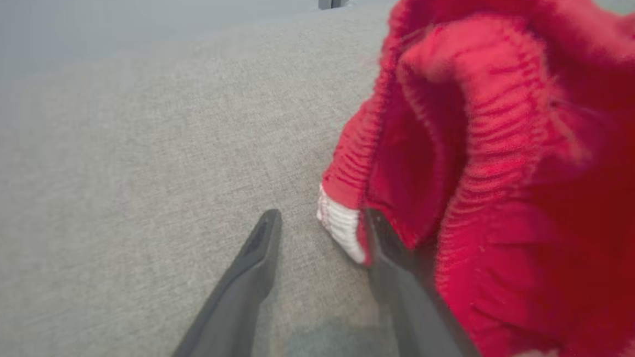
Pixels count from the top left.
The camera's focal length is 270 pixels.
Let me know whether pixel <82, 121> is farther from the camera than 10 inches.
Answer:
No.
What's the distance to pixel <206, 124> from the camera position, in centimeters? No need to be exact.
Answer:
14 centimeters.
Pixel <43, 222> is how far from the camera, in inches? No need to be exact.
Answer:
4 inches from the camera.
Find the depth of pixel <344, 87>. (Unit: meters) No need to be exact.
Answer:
It's roughly 0.16 meters from the lens.
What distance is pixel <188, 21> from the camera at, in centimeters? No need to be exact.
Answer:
Approximately 42 centimeters.
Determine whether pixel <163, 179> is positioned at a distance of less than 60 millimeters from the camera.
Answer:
No.
